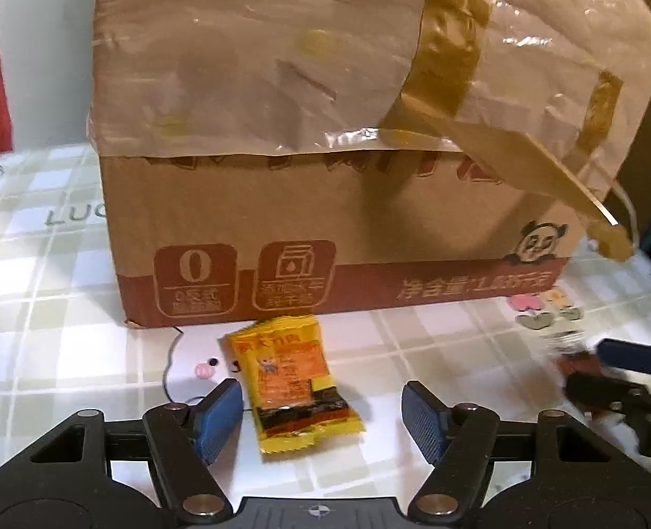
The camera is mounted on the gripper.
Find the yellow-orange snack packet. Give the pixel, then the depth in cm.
293,380, 16.3 cm
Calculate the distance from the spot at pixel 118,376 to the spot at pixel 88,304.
5.1 cm
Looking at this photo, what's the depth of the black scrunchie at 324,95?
no black scrunchie in view
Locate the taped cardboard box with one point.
328,148
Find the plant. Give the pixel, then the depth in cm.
no plant in this image
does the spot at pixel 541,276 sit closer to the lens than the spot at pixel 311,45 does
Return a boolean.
false
